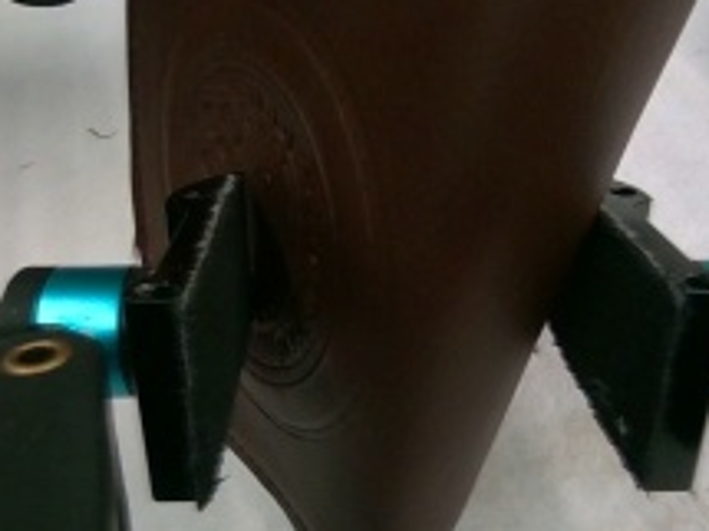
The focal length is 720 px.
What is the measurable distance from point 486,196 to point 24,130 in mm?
207

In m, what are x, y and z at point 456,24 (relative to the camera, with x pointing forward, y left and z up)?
(0.073, -0.010, 0.025)

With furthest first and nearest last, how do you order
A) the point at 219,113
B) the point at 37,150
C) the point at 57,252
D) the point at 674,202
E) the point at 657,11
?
the point at 37,150 → the point at 57,252 → the point at 674,202 → the point at 219,113 → the point at 657,11

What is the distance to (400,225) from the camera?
0.08 meters

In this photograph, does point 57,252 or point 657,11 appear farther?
point 57,252

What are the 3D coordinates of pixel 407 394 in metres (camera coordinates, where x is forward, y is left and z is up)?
(0.091, -0.007, -0.016)

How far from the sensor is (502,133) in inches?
3.14

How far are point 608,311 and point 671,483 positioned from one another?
2.1 centimetres

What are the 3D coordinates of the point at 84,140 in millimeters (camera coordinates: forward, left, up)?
(234, 89, 41)

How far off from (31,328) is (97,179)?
153mm

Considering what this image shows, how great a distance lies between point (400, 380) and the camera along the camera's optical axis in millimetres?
90

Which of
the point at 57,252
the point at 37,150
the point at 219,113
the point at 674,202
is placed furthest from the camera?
the point at 37,150

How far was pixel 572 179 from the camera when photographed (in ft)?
0.26

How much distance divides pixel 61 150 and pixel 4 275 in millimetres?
52

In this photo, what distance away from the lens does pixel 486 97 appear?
0.254 feet

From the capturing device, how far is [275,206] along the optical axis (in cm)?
9.2

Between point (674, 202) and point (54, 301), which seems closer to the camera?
point (54, 301)

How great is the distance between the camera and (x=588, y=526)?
135 millimetres

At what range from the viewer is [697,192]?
7.19 inches

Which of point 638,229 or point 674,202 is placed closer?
point 638,229

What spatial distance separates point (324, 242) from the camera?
87 millimetres

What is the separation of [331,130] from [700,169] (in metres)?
0.14
